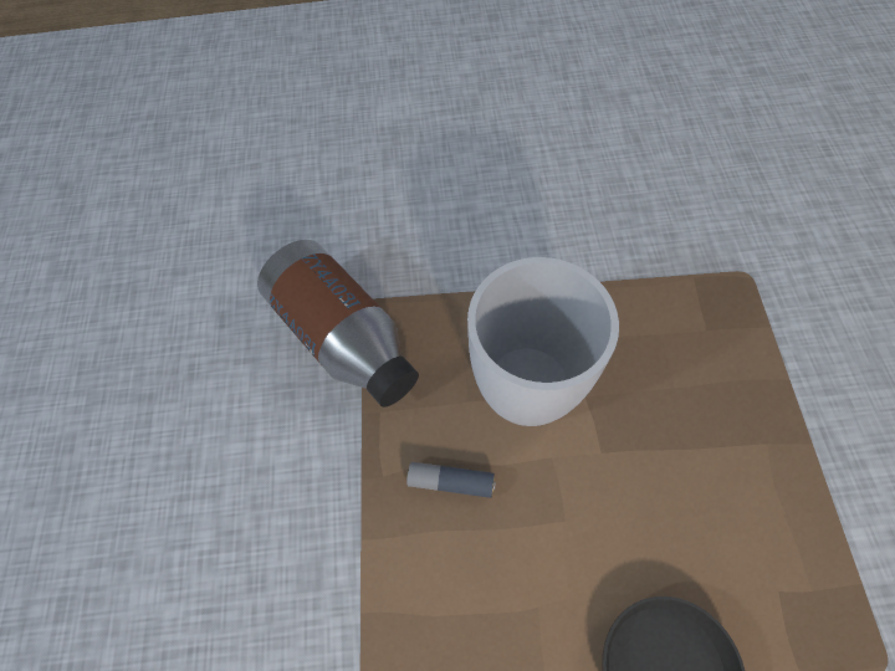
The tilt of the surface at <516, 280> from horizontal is 89 deg.
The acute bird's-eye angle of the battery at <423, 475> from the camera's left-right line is 8 deg.
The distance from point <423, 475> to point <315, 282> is 132 mm.
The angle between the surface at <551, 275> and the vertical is 0 deg.
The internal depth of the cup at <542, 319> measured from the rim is 86 mm.
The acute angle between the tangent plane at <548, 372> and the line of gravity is 90 deg.
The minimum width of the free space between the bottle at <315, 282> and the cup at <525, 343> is 34 mm.
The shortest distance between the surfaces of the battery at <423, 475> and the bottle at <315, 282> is 36 mm.
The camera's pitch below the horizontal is 64 deg.
